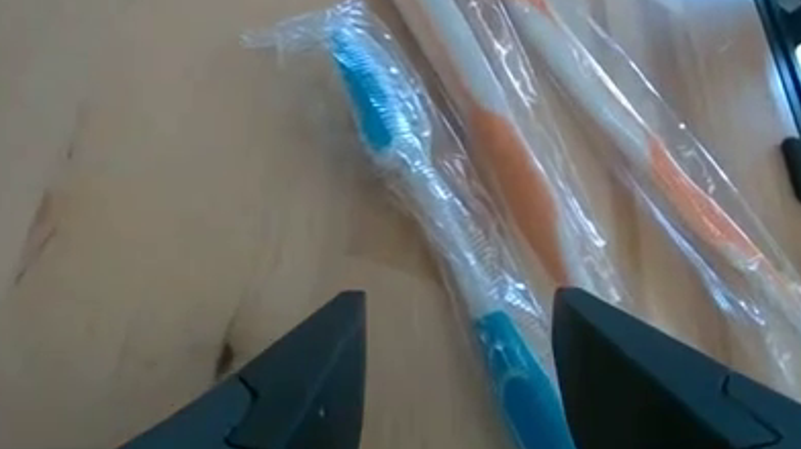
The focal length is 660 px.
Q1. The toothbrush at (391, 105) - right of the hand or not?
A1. nope

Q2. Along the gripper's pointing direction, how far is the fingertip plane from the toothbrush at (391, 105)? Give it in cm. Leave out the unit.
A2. 3.9

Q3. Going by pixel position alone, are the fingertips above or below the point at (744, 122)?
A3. below

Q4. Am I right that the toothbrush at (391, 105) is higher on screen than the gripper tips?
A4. yep

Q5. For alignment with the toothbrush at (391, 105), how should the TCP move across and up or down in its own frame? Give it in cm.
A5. left 1.4, up 2.5

